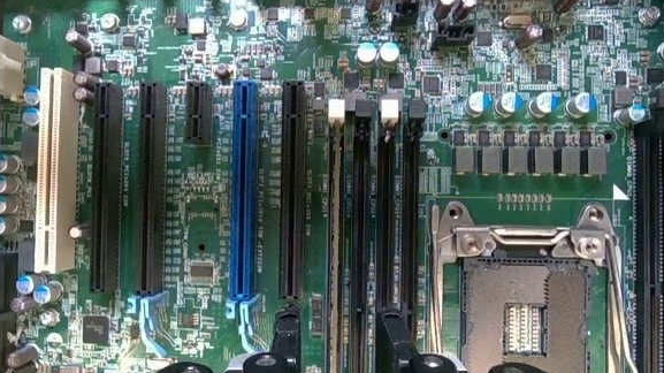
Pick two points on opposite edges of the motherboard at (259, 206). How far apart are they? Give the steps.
Actual size: about 26.6 cm
Edges: (2, 208), (633, 205)
Apparent size = sqrt((633 - 2)^2 + (208 - 205)^2) = 631 px
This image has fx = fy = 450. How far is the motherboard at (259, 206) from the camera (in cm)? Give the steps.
Distance = focal length * actual size / apparent size = 450 * 26.6 / 631 = 19.0 cm
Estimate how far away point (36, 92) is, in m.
0.195
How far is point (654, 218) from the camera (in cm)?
17.9
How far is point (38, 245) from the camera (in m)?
0.186
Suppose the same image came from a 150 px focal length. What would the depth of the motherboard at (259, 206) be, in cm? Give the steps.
Distance = focal length * actual size / apparent size = 150 * 26.6 / 631 = 6.3 cm
